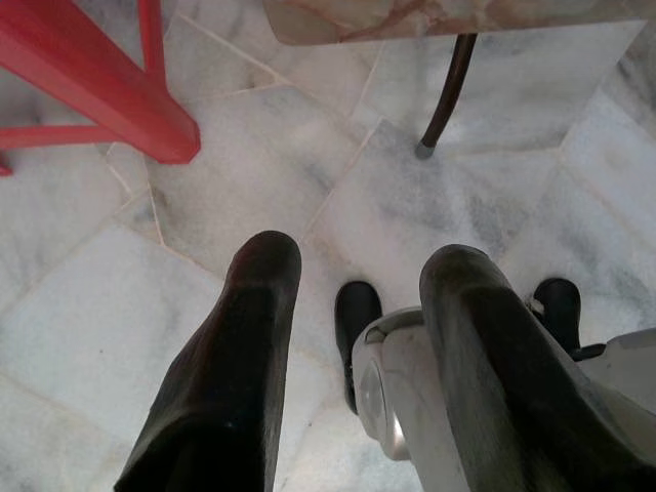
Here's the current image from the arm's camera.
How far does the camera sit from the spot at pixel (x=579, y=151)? Looks like 641 mm.
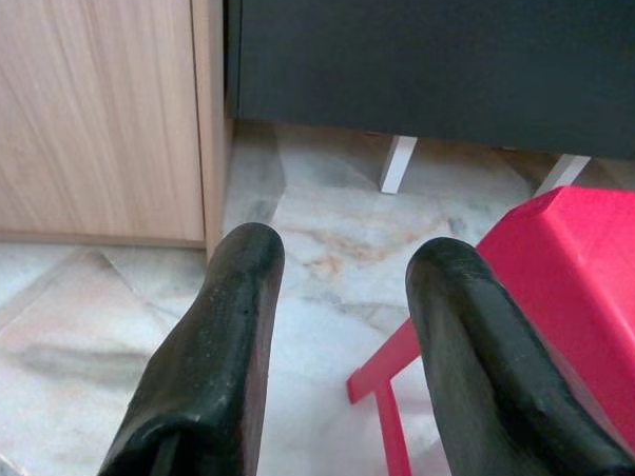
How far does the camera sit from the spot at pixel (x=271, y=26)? Looks like 604 mm.
